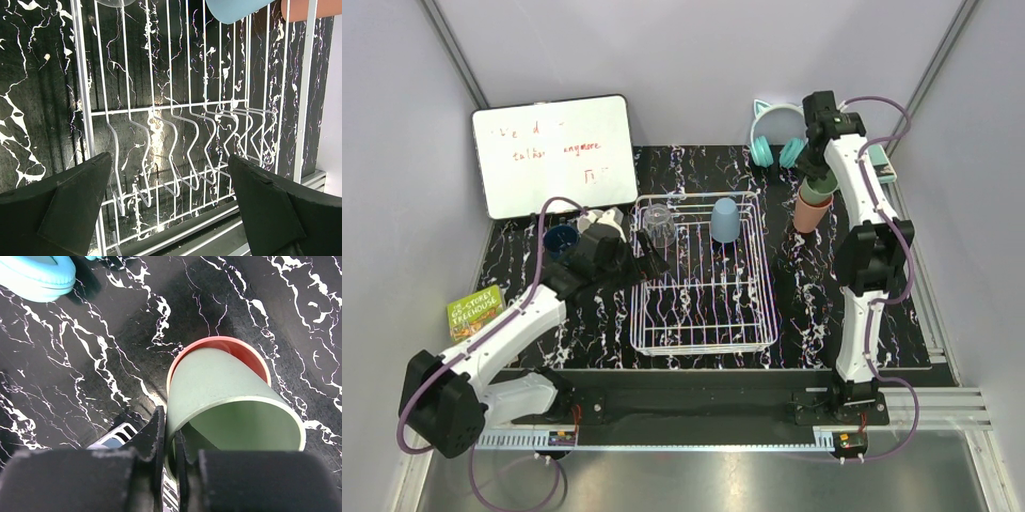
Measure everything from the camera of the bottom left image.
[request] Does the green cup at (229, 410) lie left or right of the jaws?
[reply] right
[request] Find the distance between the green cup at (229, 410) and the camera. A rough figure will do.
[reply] around 180 millimeters
